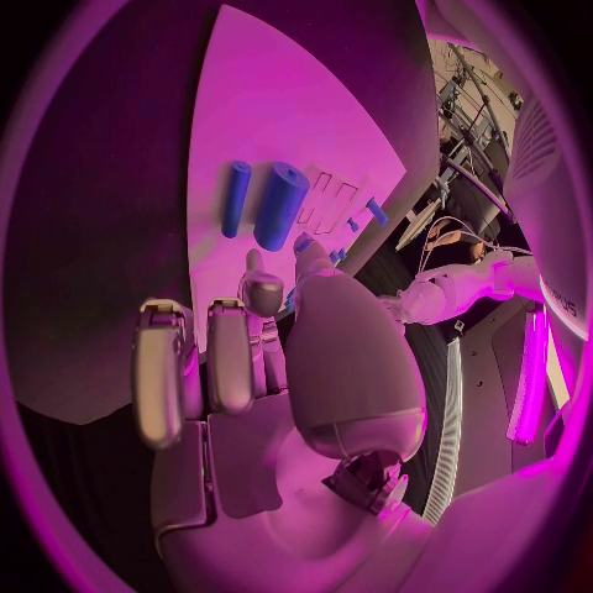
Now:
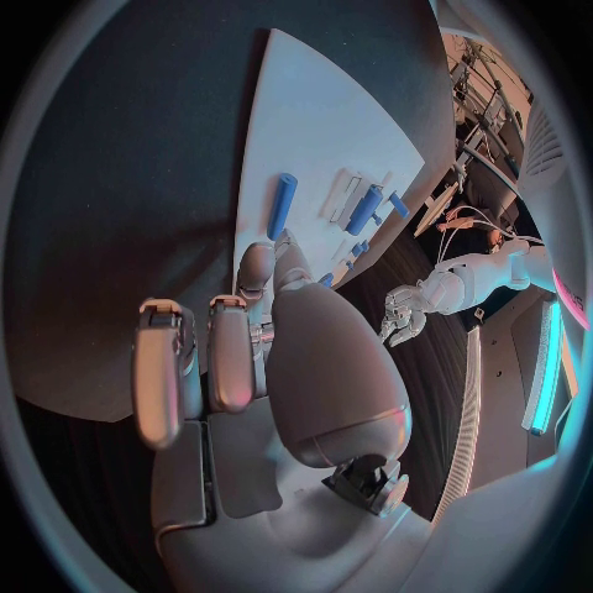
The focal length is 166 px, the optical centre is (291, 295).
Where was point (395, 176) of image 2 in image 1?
[374, 181]
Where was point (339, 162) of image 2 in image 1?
[305, 155]
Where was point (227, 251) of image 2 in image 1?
[180, 246]
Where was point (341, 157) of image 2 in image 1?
[308, 150]
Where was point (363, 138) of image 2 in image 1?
[335, 132]
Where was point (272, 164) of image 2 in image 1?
[224, 151]
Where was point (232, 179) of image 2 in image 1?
[180, 166]
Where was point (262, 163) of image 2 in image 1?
[212, 149]
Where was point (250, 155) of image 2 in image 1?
[197, 139]
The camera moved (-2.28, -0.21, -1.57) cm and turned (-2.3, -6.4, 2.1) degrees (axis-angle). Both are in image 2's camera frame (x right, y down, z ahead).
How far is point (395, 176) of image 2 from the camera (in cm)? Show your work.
Match in image 1: (374, 181)
Lens distortion: too large to triangulate
Estimated depth ≈ 21.7 cm
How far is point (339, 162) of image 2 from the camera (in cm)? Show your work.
Match in image 1: (305, 155)
Lens distortion: too large to triangulate
Estimated depth ≈ 13.6 cm
